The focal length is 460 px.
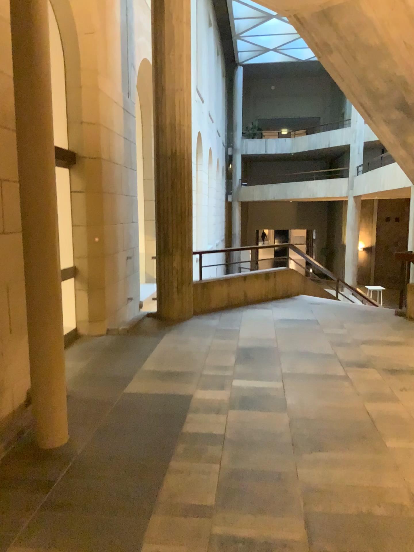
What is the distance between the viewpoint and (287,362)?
466cm

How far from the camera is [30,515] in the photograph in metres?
2.29

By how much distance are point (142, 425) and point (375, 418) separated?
1707 millimetres

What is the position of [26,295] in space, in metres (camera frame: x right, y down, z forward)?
(-1.17, 0.17, 3.00)

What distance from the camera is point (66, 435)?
10.1 ft

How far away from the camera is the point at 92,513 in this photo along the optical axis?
2.33 meters

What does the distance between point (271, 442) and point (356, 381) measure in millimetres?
1413

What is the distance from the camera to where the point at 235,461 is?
281cm

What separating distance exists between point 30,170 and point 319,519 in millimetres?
2554

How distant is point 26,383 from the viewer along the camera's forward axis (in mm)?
3611

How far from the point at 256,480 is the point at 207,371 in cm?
183

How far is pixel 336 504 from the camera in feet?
7.90

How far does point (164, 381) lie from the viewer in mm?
4125

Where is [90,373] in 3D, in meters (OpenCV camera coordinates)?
(-1.09, 0.97, 4.32)

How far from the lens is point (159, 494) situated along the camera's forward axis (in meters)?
2.49

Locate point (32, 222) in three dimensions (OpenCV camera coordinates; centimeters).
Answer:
(-109, -30, 288)

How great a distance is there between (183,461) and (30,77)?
2497 millimetres
